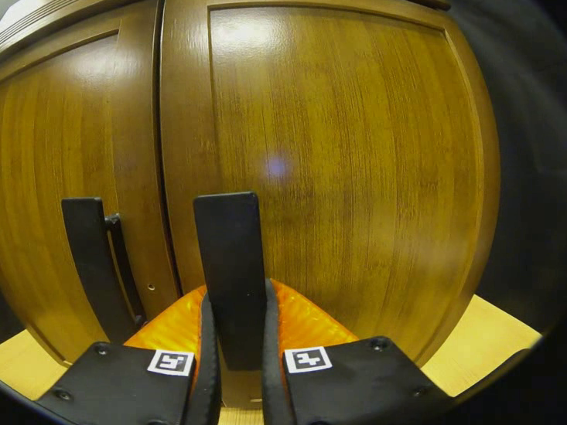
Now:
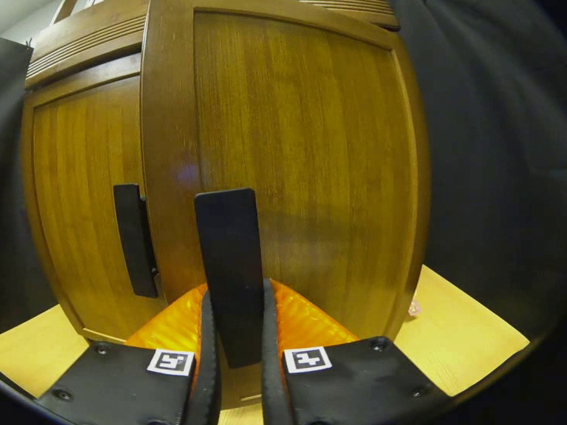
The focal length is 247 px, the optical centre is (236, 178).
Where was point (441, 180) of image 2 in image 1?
hidden
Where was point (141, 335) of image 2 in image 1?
on the gripper
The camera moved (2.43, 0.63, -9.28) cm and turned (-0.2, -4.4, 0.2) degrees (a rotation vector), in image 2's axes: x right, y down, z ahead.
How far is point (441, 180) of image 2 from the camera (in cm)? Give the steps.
Same point in image 1: hidden, so can't triangulate
Depth ≈ 73.8 cm
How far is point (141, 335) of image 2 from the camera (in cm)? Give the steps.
Same point in image 1: it moves with the camera, so can't triangulate
Depth ≈ 7.8 cm
